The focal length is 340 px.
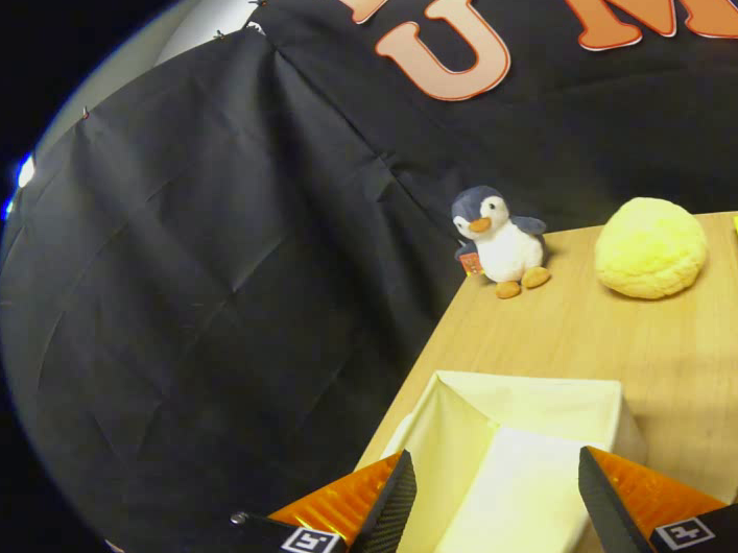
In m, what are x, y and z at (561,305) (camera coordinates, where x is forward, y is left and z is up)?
(0.493, -0.310, -0.050)

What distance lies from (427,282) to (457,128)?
0.573 meters

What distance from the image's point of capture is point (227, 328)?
86.6cm

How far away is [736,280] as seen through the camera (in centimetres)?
26.2

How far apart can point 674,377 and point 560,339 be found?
19.5cm

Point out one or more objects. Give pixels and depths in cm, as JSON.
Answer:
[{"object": "open cream fabric storage box", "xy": [500, 429], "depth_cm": 36.8}, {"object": "wooden table", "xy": [730, 365], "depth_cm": 20.7}]

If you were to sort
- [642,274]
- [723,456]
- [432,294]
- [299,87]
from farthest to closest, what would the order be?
[432,294] > [299,87] > [642,274] > [723,456]

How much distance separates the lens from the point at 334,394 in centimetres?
98.0

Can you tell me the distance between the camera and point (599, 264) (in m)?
0.397

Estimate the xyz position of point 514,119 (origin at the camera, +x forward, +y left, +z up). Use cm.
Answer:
(63.5, -27.8, 40.8)

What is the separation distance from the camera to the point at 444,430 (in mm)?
322

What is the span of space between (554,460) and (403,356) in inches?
32.97

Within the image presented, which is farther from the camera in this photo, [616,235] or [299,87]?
[299,87]

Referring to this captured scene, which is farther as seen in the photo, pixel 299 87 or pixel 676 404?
pixel 299 87

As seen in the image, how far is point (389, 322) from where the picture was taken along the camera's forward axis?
3.631ft

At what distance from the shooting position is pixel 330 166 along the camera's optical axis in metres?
0.987

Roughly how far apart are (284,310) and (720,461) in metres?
0.983

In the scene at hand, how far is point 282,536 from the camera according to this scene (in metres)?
0.067
